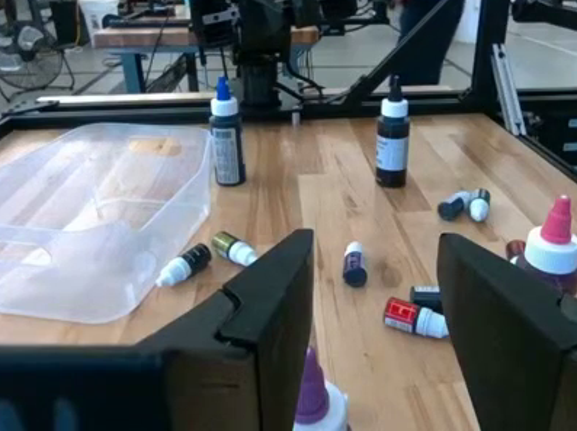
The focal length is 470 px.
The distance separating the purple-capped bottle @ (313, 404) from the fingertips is 0.16 m.
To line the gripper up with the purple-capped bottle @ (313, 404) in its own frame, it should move 0.02 m left and 0.13 m down.
